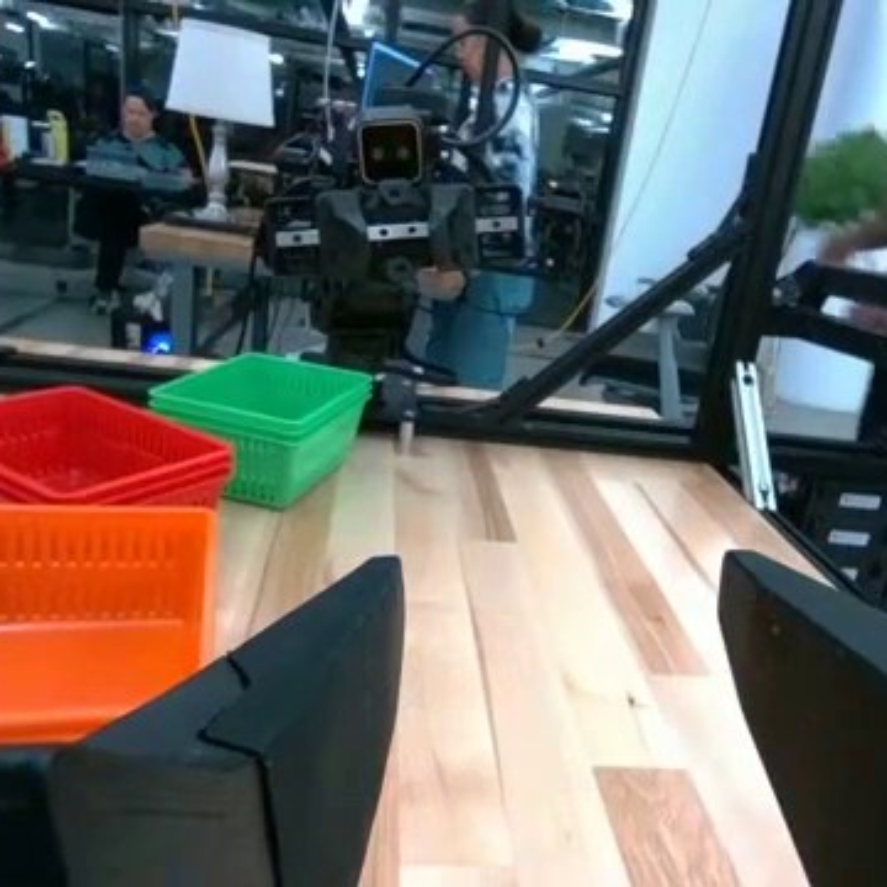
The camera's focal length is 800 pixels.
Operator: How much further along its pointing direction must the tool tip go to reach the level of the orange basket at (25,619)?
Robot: 0.225 meters.
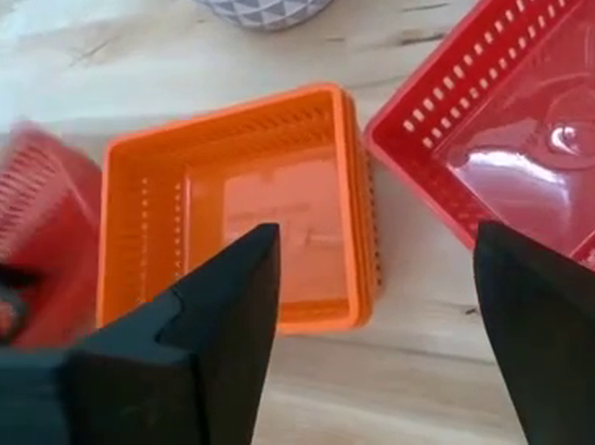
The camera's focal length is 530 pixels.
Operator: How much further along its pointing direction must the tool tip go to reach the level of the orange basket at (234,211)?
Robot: 0.217 meters.
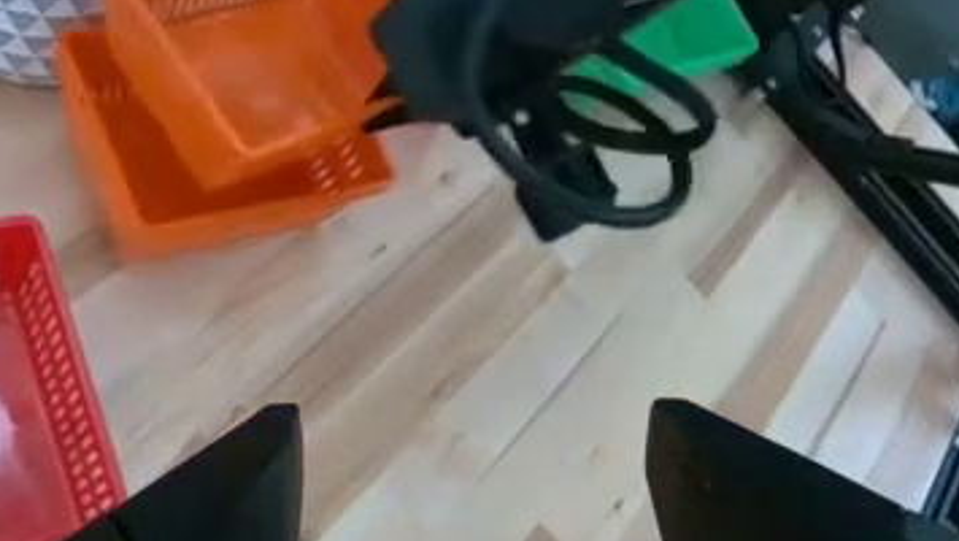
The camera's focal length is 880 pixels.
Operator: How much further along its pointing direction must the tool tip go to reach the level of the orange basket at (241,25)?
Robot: 0.413 meters.
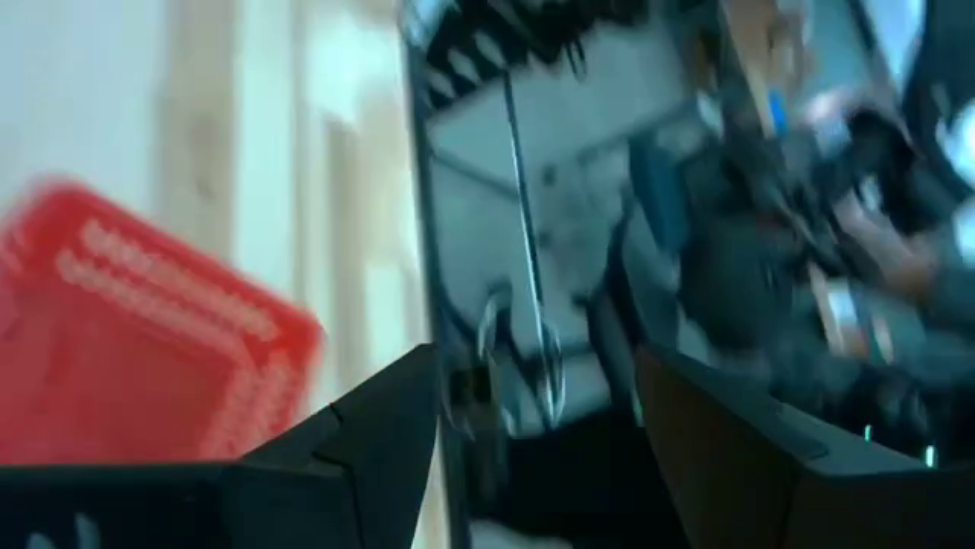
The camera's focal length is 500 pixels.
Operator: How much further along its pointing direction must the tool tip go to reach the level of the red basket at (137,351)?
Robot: 0.090 meters.
